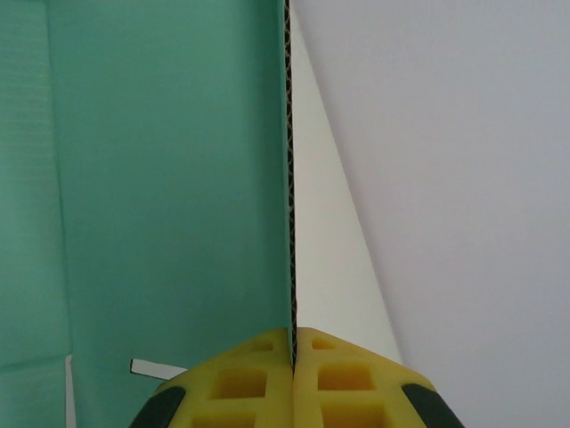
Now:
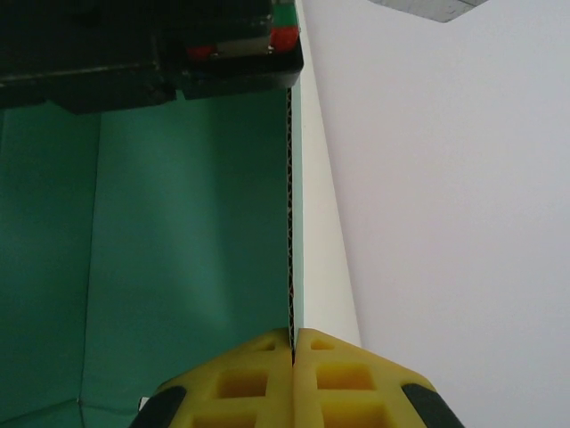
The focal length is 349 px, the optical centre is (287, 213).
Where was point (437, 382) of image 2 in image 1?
[496, 412]
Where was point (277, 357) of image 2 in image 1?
on the gripper
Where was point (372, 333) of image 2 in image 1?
[413, 355]
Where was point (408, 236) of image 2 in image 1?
[438, 244]
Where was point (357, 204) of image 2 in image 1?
[379, 214]
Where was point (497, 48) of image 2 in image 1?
[509, 24]
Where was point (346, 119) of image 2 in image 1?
[355, 127]
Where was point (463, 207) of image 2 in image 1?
[496, 205]
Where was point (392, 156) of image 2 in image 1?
[408, 158]
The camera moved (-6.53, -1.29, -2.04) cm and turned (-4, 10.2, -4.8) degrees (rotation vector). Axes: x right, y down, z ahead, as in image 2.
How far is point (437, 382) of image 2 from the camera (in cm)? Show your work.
Match in image 1: (496, 412)
Lens distortion: small
With the camera's turn undone = (496, 412) rotated by (4, -10.2, 4.8) degrees = (400, 379)
Disparity in x = 400 - 437 = -37 px
Pixels from centre = 400 - 287 = 113 px
Depth = (focal length · move right - pixels from centre · move ahead) / disparity = (349 · (-6.53) - 113 · (-2.04)) / (-37) = (-2278.97 - (-230.52)) / (-37) = -2048.45 / (-37) = 55.4 cm
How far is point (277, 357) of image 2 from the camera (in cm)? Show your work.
Match in image 1: it moves with the camera, so can't triangulate
Depth ≈ 7.4 cm
